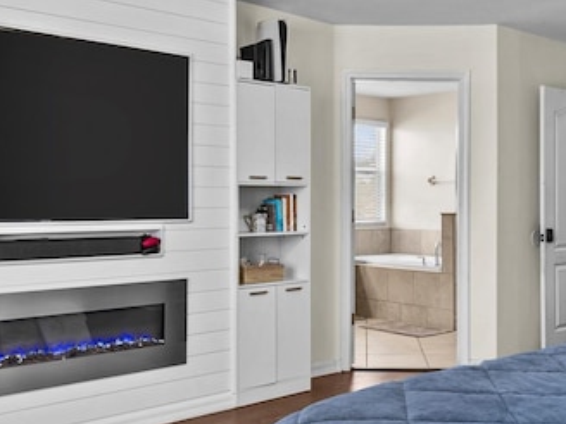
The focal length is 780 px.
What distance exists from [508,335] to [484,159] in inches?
52.5

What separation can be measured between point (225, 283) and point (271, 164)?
2.65ft

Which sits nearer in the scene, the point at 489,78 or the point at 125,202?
the point at 125,202

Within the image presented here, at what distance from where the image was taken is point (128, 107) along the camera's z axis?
4383 millimetres

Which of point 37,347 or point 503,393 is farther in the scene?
point 37,347

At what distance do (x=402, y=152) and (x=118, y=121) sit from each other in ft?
17.4

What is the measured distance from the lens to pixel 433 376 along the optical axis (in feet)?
6.73

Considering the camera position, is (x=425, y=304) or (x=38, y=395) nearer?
(x=38, y=395)

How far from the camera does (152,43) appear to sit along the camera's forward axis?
447 cm

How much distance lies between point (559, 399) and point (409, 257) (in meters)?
7.04

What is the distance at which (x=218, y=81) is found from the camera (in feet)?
15.6

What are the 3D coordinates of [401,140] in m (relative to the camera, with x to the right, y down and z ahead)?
(1.40, -0.85, 9.16)

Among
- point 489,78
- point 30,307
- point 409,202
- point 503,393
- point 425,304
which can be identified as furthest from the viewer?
point 409,202

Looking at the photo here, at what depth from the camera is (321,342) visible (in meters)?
5.69

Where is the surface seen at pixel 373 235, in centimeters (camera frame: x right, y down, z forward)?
(107, 27, 913)

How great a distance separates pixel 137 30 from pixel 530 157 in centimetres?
315

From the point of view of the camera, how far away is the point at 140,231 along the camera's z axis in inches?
174

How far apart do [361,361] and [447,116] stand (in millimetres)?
3650

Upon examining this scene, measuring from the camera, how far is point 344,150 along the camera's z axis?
5.72 meters

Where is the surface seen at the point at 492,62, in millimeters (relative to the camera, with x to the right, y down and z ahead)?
(1545, -1105, 5625)

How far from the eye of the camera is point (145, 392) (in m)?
4.44

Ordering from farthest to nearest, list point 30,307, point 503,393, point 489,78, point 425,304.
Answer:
point 425,304 → point 489,78 → point 30,307 → point 503,393

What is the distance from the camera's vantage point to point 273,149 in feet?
16.3
